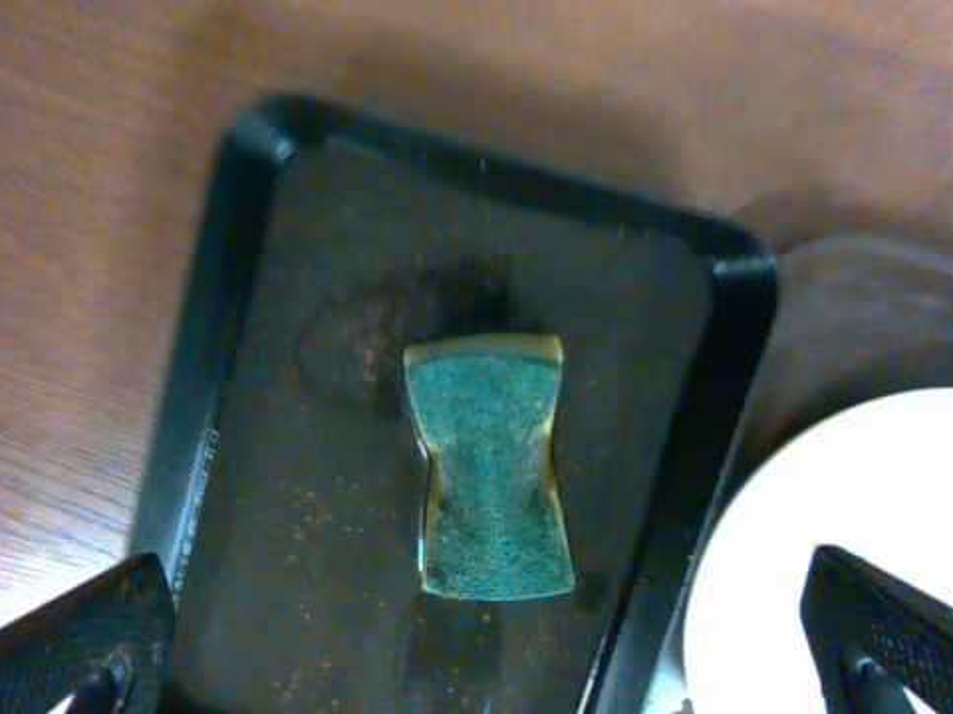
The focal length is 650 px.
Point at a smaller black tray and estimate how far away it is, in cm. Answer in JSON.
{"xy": [392, 238], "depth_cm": 24.7}
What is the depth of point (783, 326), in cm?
25.2
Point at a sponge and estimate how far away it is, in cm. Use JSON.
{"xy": [483, 379], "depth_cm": 22.1}
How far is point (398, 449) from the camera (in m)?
0.256
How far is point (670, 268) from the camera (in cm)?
24.8
